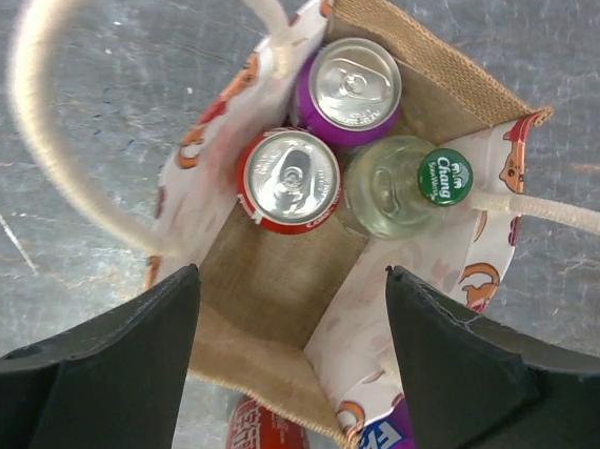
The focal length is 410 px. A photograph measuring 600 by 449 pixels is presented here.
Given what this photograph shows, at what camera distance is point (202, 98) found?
0.343 meters

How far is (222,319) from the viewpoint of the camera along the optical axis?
32.2 cm

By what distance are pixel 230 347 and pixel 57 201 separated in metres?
0.209

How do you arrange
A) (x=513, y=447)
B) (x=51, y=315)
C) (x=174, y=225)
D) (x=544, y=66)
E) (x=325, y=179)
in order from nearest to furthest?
(x=513, y=447) < (x=174, y=225) < (x=325, y=179) < (x=51, y=315) < (x=544, y=66)

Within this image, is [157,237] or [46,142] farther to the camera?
[157,237]

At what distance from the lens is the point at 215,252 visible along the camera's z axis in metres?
0.339

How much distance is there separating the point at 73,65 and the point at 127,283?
0.183 m

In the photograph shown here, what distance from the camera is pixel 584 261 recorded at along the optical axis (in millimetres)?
375

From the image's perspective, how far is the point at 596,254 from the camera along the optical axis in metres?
0.376

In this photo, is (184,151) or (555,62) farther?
(555,62)

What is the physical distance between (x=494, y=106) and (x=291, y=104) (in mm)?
128

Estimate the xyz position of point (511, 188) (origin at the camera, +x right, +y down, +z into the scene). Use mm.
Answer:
(112, -19, 218)

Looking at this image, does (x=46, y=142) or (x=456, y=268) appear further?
(x=456, y=268)

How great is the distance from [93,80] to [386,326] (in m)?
0.299

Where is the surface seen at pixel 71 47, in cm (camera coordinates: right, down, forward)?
(-18.6, -14.4, 33.3)

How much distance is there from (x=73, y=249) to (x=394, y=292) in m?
0.293

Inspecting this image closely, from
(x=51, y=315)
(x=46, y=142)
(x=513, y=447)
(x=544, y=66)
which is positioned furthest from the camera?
(x=544, y=66)

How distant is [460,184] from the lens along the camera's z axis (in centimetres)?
18.7

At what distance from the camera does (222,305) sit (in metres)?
0.342

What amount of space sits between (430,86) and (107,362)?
0.230 m

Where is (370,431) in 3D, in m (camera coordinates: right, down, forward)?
(0.050, 0.147, 0.287)

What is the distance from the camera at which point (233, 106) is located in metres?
0.213

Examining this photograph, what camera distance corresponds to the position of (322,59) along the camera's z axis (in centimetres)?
23.8
